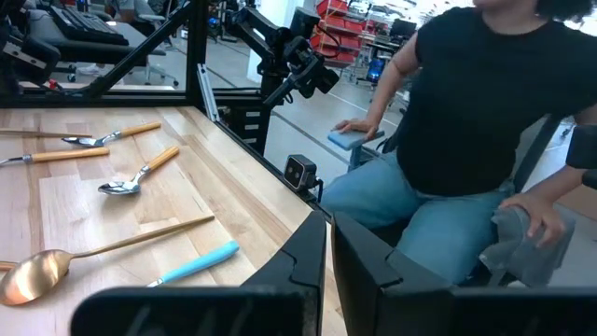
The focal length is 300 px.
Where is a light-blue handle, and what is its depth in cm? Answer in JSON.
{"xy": [222, 252], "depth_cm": 33.6}
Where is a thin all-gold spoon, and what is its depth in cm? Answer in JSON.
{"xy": [35, 274], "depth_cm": 26.6}
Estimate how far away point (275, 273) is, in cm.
6.3
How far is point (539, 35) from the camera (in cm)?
52.9
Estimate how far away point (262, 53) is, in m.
0.829
